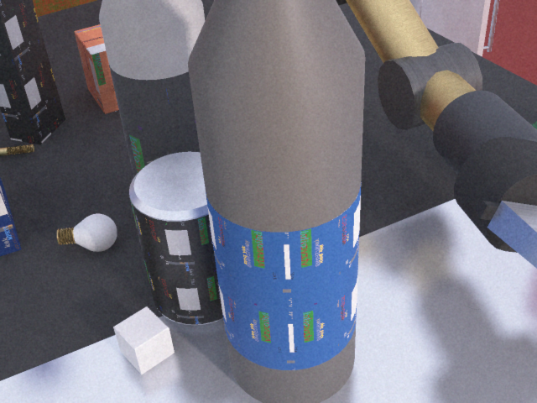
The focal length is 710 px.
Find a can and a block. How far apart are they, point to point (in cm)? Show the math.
Can: at (177, 238), depth ≈ 46.7 cm
Block: at (143, 340), depth ≈ 48.2 cm
Gap across the image ≈ 7.4 cm
Depth gap = 48.2 - 46.7 = 1.5 cm
Distance = sqrt(gap across the image^2 + depth gap^2) = sqrt(7.4^2 + 1.5^2) = 7.6 cm
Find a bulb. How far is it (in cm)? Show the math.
Pixel: (91, 233)
Opposite edges: (57, 232), (117, 232)
Span in the image = 117 - 57 = 60 px
Actual span ≈ 4.9 cm
Distance = focal length * actual span / span in the image = 710 * 4.9 / 60 = 58.0 cm
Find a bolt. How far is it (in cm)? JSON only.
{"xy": [17, 149], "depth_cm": 70.6}
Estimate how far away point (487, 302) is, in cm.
52.8
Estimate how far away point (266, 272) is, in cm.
38.9
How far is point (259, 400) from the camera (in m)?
0.472
